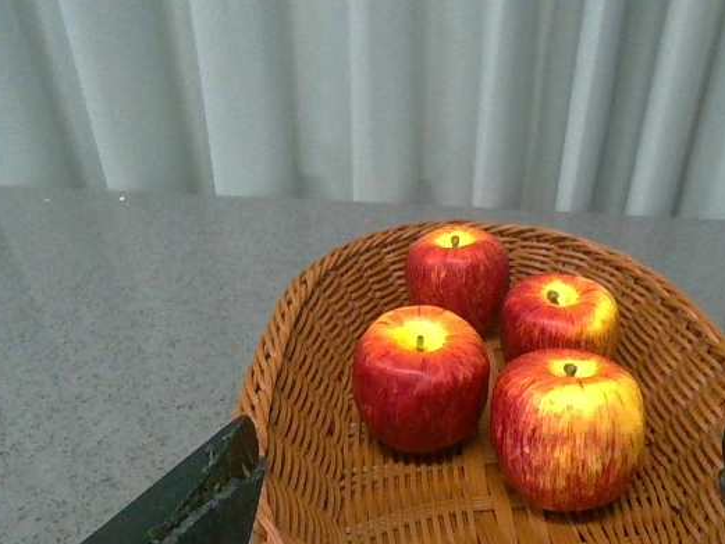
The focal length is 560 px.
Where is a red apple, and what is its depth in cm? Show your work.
Location: (550, 309)
Edges: (501, 318), (617, 313)
Size in the image = √((617 − 501)² + (318 − 313)²) = 116 px
True size ≈ 6.4 cm
Depth = focal length × true size ÷ size in the image = 560 × 6.4 ÷ 116 = 30.9 cm
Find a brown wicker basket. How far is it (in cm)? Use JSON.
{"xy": [373, 539], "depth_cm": 24.1}
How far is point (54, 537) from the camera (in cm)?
25.3
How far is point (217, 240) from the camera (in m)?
0.549
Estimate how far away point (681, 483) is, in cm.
26.3
